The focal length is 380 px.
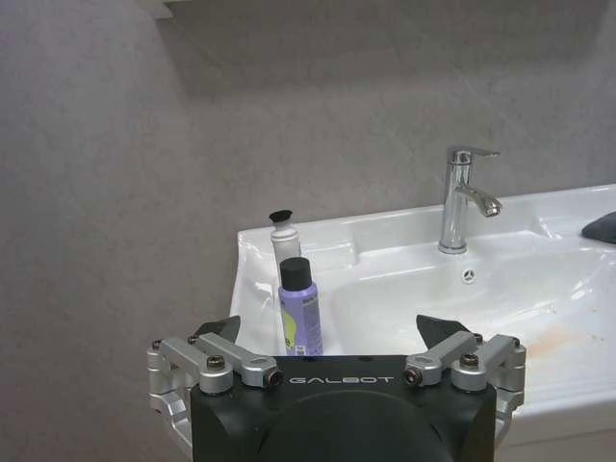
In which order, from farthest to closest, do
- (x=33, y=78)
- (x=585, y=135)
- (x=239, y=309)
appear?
(x=585, y=135)
(x=33, y=78)
(x=239, y=309)

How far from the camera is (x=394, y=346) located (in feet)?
2.021

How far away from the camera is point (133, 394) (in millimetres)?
817

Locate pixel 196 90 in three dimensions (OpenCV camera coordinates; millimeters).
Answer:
(-189, -244, 634)

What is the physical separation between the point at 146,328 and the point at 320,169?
0.474 m

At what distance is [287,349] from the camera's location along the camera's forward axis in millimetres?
452

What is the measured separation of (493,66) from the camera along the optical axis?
680mm

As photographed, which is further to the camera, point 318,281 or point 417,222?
point 417,222

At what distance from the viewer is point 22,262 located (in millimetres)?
695

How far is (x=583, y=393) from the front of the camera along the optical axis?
12.82 inches

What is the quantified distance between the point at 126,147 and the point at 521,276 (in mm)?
729

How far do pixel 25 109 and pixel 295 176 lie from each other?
457 mm

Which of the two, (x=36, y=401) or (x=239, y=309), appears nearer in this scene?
(x=239, y=309)

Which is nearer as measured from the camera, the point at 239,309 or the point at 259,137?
the point at 239,309

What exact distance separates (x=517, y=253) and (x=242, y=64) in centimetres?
58.6

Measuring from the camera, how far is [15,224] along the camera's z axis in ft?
2.202

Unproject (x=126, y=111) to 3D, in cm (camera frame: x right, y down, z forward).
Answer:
(-30.7, -21.0, 63.1)

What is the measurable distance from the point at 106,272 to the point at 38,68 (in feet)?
1.182

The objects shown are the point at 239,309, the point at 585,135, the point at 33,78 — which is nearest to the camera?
the point at 239,309

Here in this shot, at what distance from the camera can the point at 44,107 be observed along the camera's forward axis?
2.019 ft

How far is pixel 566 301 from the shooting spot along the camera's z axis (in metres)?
0.660

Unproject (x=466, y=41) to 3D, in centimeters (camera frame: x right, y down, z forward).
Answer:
(27.5, -34.1, 66.0)

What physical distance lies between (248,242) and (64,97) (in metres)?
0.384
